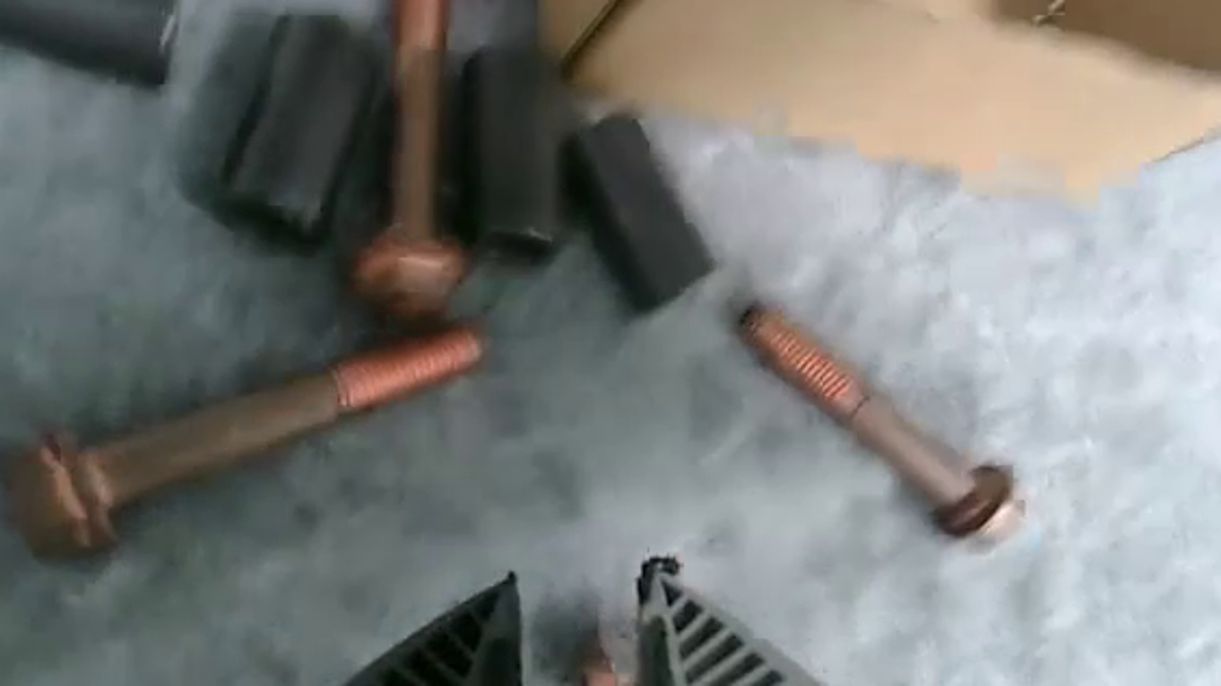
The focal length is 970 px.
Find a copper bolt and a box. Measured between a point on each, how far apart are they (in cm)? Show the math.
Copper bolt: pixel (973, 496), depth ≈ 21.0 cm
Box: pixel (1009, 66), depth ≈ 18.3 cm
Offset in the image plane ≈ 8.1 cm
Depth offset = 21.0 - 18.3 = 2.7 cm
Total distance = √(offset in the image plane² + depth offset²) = √(8.1² + 2.7²) = 8.5 cm
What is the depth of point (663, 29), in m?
0.166
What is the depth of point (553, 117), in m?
0.173
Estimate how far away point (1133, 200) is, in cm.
26.7
